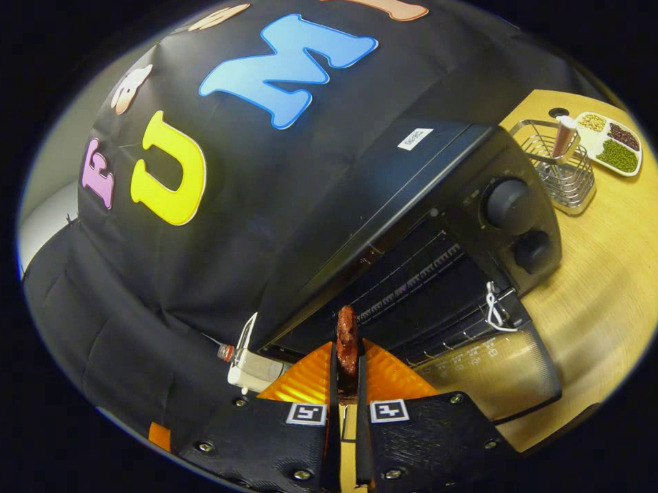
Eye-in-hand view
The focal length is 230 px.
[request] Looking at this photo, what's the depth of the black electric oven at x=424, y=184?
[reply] about 10.7 centimetres
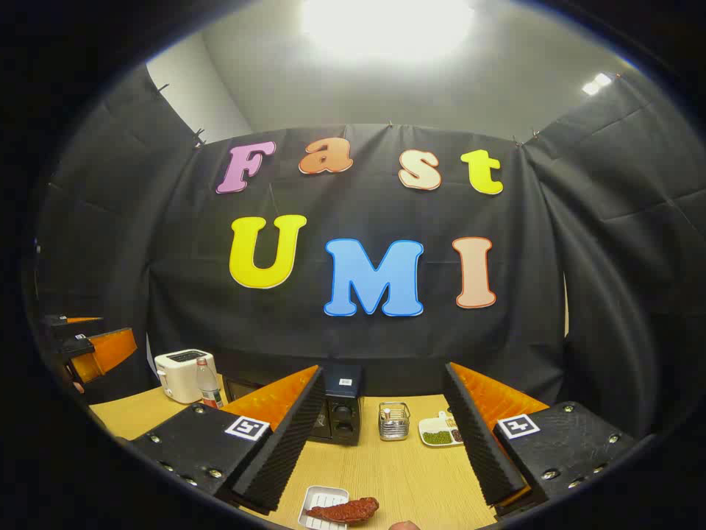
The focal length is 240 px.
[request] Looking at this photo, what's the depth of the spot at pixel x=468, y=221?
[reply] about 85.2 centimetres
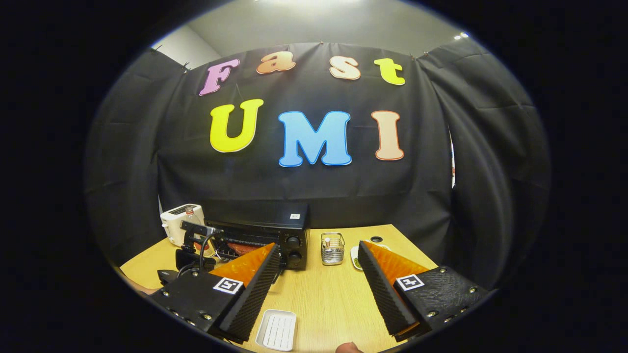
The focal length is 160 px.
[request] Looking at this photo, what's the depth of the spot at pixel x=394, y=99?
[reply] about 70.8 centimetres
